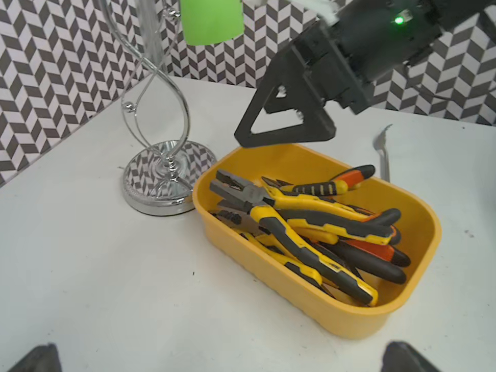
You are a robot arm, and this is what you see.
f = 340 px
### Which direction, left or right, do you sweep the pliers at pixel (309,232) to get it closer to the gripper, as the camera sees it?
left

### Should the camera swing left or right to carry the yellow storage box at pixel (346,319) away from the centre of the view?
left

